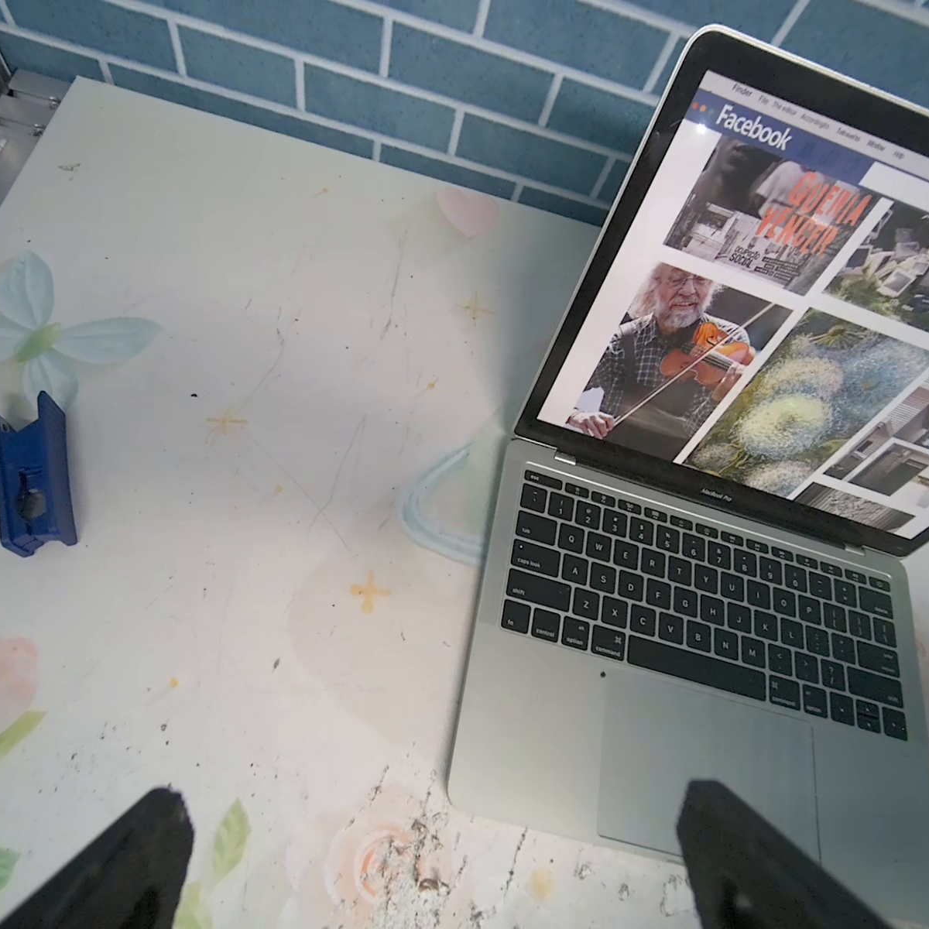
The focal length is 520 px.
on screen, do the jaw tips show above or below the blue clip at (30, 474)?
Below
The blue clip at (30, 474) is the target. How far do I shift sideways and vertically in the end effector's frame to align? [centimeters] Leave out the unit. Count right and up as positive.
[-21.5, -2.7]
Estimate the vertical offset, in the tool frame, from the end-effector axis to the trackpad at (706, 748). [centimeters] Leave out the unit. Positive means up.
-17.4
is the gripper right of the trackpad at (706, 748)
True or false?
False
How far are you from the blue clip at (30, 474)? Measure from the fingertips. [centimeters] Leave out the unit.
28.9
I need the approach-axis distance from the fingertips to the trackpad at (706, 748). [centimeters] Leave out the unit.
14.9
